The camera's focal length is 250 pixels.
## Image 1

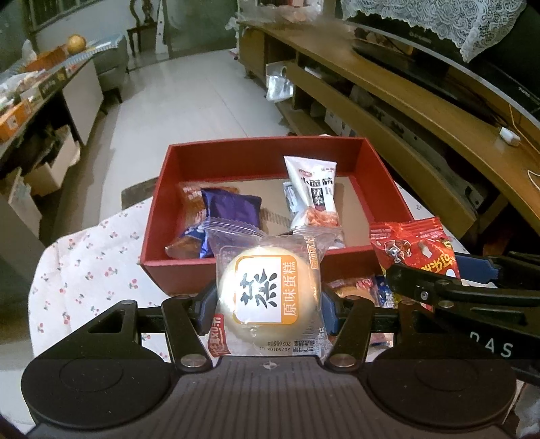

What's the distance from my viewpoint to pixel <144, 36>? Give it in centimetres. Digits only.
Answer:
216.5
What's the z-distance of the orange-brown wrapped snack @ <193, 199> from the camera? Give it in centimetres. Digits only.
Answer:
30.9
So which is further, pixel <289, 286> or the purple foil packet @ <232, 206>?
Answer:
purple foil packet @ <232, 206>
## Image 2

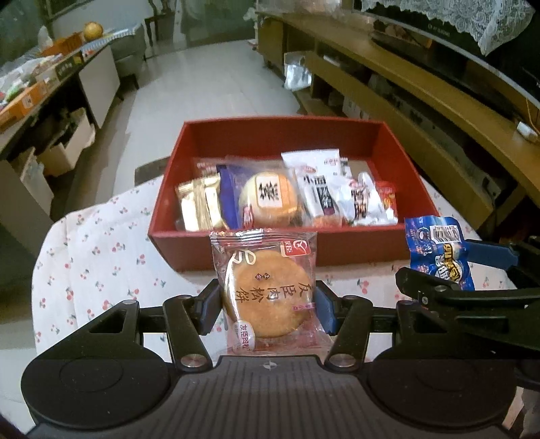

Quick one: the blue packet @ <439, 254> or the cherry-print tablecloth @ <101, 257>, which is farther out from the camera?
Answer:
cherry-print tablecloth
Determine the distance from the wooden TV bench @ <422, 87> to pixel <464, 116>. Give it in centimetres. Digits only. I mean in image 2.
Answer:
9.3
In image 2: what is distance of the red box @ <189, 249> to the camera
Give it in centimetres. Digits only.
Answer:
21.6
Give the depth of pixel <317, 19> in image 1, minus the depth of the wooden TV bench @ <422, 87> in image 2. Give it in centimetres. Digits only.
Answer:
40.7
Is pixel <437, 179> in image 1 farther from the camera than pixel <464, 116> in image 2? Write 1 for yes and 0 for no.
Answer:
1
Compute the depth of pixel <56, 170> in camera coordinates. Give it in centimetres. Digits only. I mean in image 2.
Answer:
55.3
